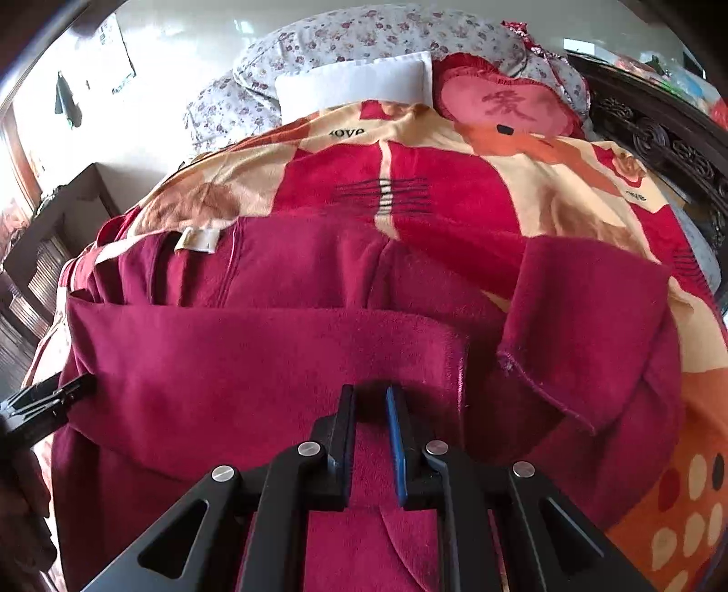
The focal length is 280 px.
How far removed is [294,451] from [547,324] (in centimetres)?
12.2

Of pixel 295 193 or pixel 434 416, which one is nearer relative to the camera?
pixel 434 416

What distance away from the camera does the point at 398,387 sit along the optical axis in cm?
11.2

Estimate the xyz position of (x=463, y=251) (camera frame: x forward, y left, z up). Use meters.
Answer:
(0.157, -0.058, 0.043)

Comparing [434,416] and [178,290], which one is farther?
[178,290]

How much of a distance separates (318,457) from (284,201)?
0.978 ft

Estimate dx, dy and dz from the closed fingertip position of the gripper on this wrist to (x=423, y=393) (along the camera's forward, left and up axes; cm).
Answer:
(-1.8, -2.2, 0.8)

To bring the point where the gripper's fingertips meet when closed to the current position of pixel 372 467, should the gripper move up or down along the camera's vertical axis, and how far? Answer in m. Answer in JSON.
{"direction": "down", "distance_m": 0.024}

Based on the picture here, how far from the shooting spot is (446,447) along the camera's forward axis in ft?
0.25

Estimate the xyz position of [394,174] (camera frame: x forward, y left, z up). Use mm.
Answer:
(281, -32, 166)

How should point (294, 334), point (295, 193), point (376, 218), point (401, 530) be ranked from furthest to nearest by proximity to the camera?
point (295, 193) > point (376, 218) > point (294, 334) > point (401, 530)

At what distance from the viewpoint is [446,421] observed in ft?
0.34

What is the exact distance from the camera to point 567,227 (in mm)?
215

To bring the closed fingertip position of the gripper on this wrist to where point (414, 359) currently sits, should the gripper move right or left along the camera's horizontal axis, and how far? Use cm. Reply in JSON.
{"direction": "right", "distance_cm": 1.9}

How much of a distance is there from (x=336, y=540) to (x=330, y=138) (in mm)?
435

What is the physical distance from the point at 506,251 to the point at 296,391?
0.14 metres

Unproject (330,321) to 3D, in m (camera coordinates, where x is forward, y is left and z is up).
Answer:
(0.129, 0.016, 0.001)

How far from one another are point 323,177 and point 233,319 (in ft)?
0.78

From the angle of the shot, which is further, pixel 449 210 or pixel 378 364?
pixel 449 210

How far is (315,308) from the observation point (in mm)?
135

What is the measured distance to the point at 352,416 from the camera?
97mm

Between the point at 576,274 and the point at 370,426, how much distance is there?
135 millimetres

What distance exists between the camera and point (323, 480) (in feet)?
0.23

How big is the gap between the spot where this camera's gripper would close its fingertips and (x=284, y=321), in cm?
5.7

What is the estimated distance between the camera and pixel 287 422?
0.12 meters

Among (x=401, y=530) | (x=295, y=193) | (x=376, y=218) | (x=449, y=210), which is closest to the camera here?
(x=401, y=530)

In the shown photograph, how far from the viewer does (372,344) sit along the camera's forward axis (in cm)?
12.1
